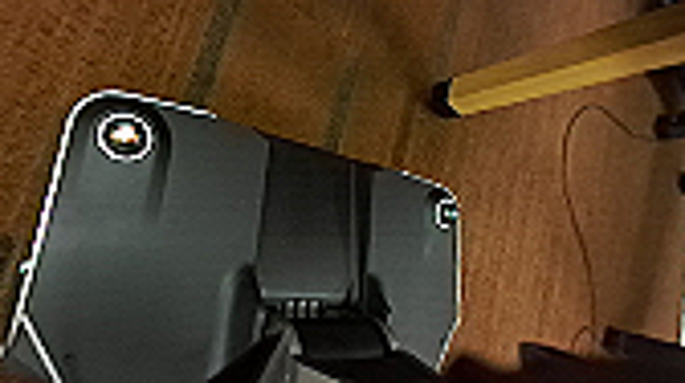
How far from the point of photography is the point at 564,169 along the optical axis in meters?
1.56

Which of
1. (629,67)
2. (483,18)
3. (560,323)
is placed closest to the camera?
(629,67)

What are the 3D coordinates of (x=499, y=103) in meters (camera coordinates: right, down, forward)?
(0.411, -0.229, 0.966)

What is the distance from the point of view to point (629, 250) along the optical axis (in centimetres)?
195.1

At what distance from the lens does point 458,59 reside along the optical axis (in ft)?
3.86

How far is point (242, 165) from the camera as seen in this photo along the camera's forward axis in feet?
1.59

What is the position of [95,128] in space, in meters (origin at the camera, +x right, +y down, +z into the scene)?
(-0.266, -0.068, 0.399)

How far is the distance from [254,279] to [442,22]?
1007 millimetres

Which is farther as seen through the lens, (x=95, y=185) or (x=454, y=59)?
(x=454, y=59)

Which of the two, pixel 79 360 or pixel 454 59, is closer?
pixel 79 360

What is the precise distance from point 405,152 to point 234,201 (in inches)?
26.35

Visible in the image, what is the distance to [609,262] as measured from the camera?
1.80 m

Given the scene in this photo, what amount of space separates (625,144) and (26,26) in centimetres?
239.8

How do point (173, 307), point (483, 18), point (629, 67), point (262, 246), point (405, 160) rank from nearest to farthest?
point (173, 307) < point (262, 246) < point (629, 67) < point (405, 160) < point (483, 18)

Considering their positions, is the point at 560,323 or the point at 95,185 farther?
the point at 560,323

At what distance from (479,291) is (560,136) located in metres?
0.80

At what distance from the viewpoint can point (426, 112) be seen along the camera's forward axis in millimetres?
1095

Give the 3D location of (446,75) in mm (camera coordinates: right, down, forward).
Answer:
(323, -360, 1145)

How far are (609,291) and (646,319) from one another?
0.54 m

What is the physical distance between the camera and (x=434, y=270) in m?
0.68

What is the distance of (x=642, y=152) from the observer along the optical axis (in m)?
2.06

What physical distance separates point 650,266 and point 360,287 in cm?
232.6

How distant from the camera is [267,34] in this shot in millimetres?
814
